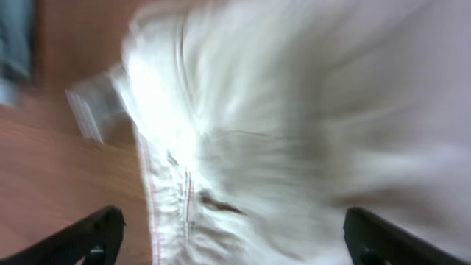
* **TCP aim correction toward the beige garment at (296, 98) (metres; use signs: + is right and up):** [0.05, 0.01]
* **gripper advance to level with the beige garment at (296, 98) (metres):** 0.12
